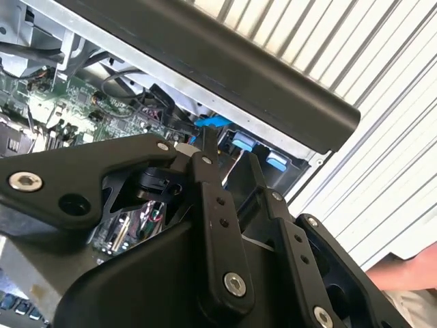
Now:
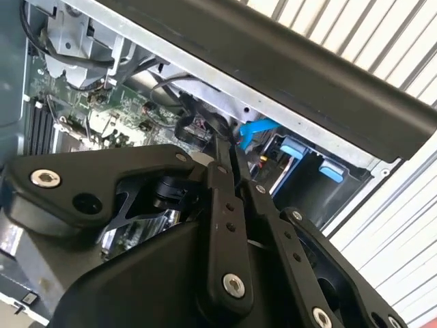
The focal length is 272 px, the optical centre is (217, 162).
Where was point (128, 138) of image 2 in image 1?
[76, 128]
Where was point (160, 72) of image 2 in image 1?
[111, 64]
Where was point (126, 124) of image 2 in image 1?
[74, 114]
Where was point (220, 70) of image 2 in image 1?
[175, 71]
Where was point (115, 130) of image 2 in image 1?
[62, 120]
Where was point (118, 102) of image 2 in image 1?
[64, 91]
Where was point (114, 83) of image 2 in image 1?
[64, 78]
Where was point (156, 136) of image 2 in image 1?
[107, 126]
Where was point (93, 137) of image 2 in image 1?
[36, 128]
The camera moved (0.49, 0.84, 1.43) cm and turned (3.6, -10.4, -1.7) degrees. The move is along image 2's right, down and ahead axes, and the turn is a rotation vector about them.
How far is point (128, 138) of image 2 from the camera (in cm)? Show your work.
In image 1: (76, 128)
Lens distortion: small
Corrected for the turn = (76, 128) rotated by (-3.6, 10.4, 1.7) degrees = (135, 144)
Shift in x = 135 - 128 = 7 px, too small to triangulate
Estimated depth ≈ 38.9 cm
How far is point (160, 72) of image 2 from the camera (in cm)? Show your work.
In image 1: (111, 64)
Lens distortion: small
Corrected for the turn = (111, 64) rotated by (-3.6, 10.4, 1.7) degrees = (169, 85)
Shift in y = 85 - 72 = 13 px
Pixels from centre = 85 - 162 = -77 px
Depth = (focal length · move down - pixels from centre · move ahead) / shift = (272 · 0.84 - (-77) · 1.43) / 13 = (228.48 - (-110.11)) / 13 = 338.59 / 13 = 26.0 cm
